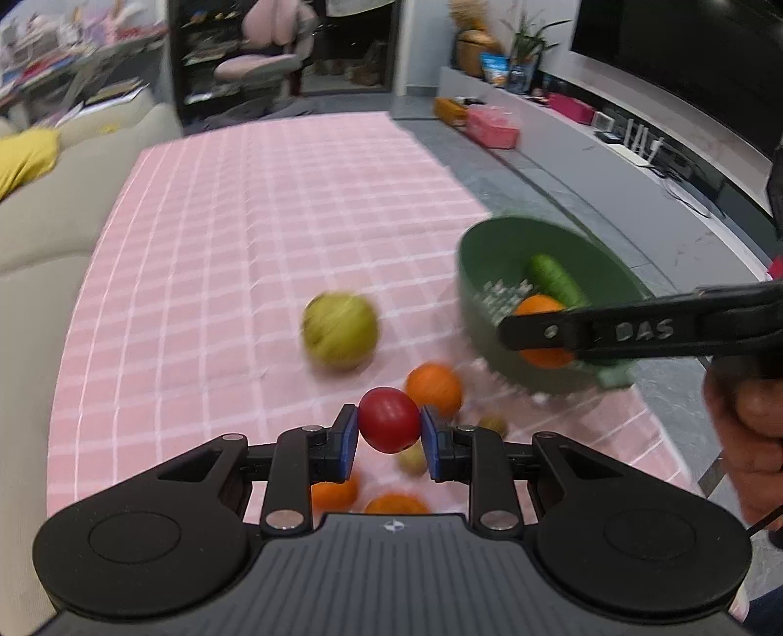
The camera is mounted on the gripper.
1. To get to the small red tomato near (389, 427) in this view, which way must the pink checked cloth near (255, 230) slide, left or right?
Right.
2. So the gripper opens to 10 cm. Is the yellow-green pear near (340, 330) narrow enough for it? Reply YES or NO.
YES.
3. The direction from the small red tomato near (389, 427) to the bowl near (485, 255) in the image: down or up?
Up.
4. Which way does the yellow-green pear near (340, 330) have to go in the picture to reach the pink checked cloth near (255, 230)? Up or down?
Up.
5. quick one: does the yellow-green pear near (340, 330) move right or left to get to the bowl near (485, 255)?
Right.
